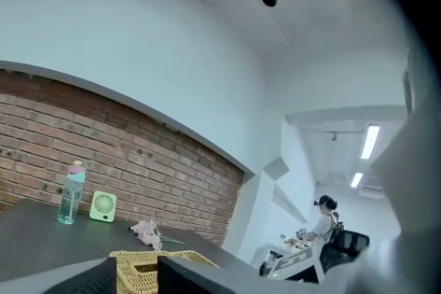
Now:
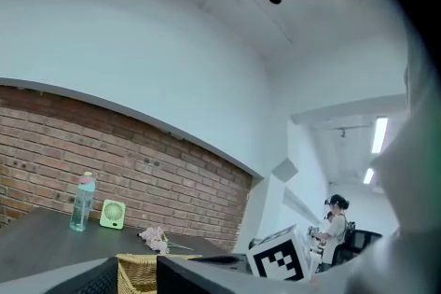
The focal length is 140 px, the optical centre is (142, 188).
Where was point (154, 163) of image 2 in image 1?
[147, 155]
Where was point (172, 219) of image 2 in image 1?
[164, 213]
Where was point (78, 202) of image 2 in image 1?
[67, 193]
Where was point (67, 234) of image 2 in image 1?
[55, 228]
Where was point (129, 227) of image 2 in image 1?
[119, 220]
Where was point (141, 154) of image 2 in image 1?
[134, 144]
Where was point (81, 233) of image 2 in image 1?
[70, 227]
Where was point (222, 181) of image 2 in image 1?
[214, 176]
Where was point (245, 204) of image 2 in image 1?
[236, 200]
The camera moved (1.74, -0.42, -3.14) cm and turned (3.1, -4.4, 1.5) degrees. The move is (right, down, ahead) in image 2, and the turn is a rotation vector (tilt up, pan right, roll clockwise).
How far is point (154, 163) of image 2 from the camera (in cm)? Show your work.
Match in image 1: (147, 155)
Lens distortion: small
With the camera's turn undone = (147, 155) rotated by (-3.1, 4.4, -1.5) degrees = (157, 162)
Parallax in x = 157 - 154 = 3 px, too small to triangulate
Depth by eye ≈ 92.6 cm
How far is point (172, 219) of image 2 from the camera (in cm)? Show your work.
Match in image 1: (164, 213)
Lens distortion: small
With the camera's turn undone = (164, 213) rotated by (-3.1, 4.4, -1.5) degrees = (176, 221)
Parallax in x = 176 - 172 = 4 px, too small to triangulate
Depth by eye ≈ 99.9 cm
